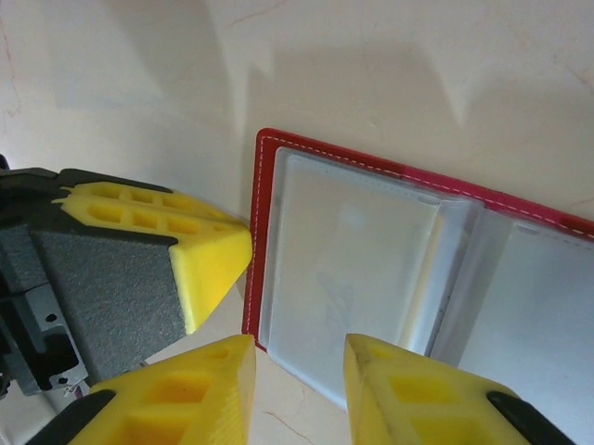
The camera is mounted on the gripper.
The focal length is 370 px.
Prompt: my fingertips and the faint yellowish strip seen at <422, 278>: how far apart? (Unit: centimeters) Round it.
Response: About 4 centimeters.

